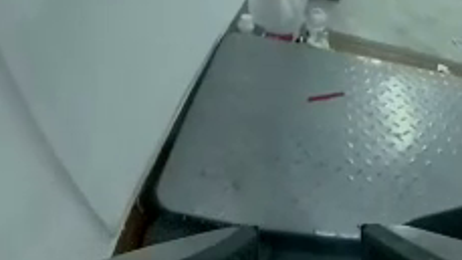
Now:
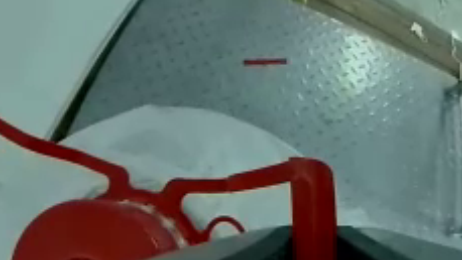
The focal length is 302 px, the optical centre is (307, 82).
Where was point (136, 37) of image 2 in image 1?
[209, 93]
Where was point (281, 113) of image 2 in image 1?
[352, 134]
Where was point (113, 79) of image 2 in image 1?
[197, 126]
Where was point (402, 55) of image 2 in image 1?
[439, 74]
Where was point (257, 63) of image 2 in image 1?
[319, 99]
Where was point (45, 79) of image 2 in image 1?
[137, 123]
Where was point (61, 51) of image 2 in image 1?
[150, 100]
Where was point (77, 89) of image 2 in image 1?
[160, 145]
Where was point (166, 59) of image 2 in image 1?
[240, 106]
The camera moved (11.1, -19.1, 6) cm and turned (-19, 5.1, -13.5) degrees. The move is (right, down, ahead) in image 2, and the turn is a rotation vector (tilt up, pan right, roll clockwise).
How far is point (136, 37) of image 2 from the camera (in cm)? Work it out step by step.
Same point in image 1: (209, 93)
Lens distortion: too large to triangulate
Depth by eye ~ 68.3 cm
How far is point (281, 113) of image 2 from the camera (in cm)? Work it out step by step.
Same point in image 1: (352, 134)
Lens distortion: small
Corrected for the turn = (352, 134) rotated by (19, -5.1, 13.5) degrees = (323, 40)
Disparity in y = 40 - 113 = -73 px
Pixels from centre = 40 - 82 = -42 px
Depth = (focal length * move down - pixels from centre * move ahead) / disparity = (302 * (-19.1) - (-42) * 6) / (-73) = (-5768.2 - (-252)) / (-73) = -5516.2 / (-73) = 75.6 cm
